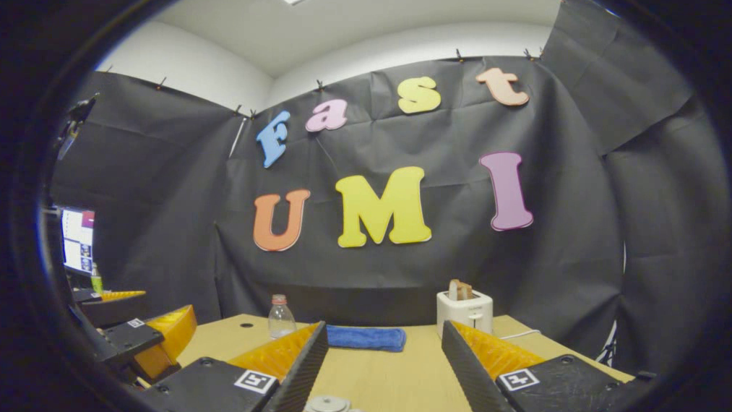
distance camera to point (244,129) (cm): 141.4
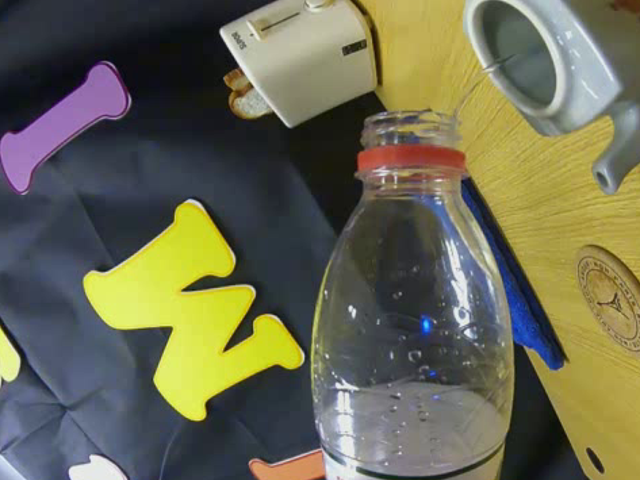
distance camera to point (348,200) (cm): 61.8
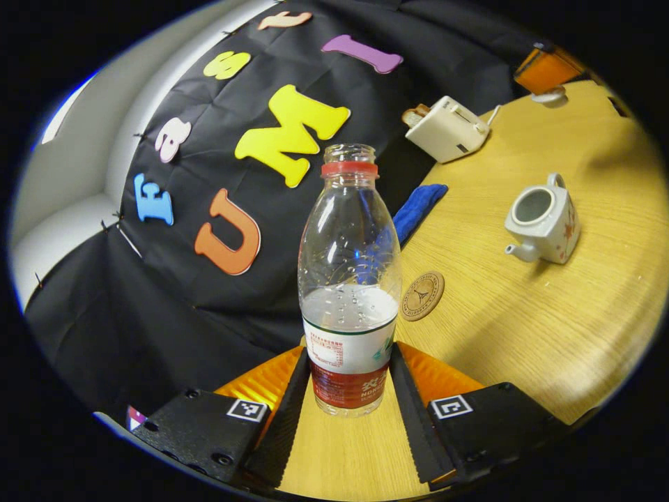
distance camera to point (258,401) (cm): 7.4
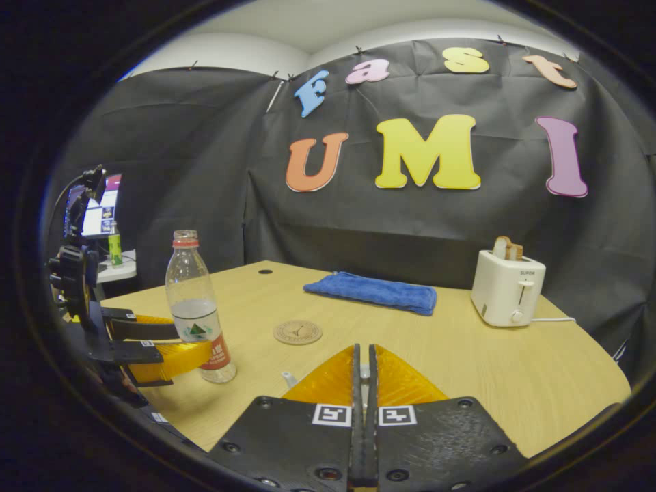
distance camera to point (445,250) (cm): 59.8
